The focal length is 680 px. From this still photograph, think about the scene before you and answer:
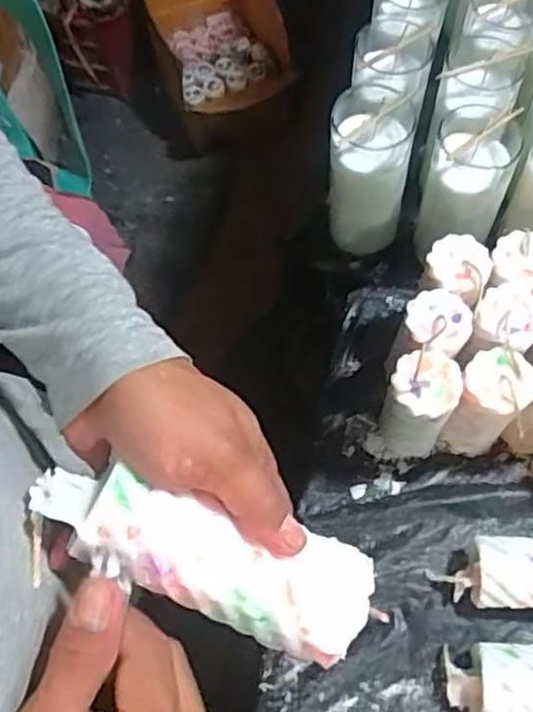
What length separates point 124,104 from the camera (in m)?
1.65

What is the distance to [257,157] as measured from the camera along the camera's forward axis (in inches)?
59.04

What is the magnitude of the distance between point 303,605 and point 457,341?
0.27 m

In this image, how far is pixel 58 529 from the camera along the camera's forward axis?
325 mm

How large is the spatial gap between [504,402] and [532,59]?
32.5cm

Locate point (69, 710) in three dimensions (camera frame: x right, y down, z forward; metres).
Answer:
(-0.074, 0.134, 0.278)

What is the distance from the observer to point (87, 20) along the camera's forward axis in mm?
1481

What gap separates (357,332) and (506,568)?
24.6 centimetres

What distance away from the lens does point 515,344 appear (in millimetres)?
511

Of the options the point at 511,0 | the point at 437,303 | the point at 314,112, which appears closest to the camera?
the point at 437,303

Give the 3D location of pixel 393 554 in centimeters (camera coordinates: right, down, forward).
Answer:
(10.8, 16.5, 57.8)

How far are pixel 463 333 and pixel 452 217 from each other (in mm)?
137

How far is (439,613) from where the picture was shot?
55.8cm

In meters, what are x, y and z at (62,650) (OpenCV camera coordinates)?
(-0.079, 0.114, 0.282)

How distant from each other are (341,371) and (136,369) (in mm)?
368

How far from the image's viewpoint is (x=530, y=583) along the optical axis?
0.53 meters

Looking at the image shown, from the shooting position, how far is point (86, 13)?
4.870 ft

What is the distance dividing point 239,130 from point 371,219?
3.105 ft

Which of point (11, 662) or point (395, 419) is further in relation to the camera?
point (395, 419)

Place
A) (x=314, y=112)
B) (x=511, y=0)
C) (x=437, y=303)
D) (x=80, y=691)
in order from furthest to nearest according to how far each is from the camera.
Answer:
(x=314, y=112)
(x=511, y=0)
(x=437, y=303)
(x=80, y=691)

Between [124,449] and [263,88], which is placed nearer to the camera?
[124,449]

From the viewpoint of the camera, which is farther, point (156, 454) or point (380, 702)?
point (380, 702)

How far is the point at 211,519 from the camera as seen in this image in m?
0.31
